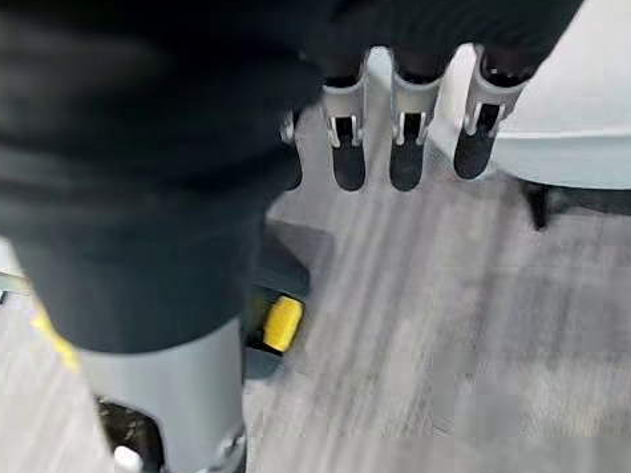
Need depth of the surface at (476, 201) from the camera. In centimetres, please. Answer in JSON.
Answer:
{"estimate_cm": 76.8}
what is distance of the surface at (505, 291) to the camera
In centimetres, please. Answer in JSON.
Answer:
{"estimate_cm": 66.7}
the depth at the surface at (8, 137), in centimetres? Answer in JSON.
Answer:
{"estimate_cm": 4.3}
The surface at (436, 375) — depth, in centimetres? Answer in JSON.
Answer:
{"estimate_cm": 68.2}
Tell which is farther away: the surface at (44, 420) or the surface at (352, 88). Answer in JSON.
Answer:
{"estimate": "surface at (44, 420)"}
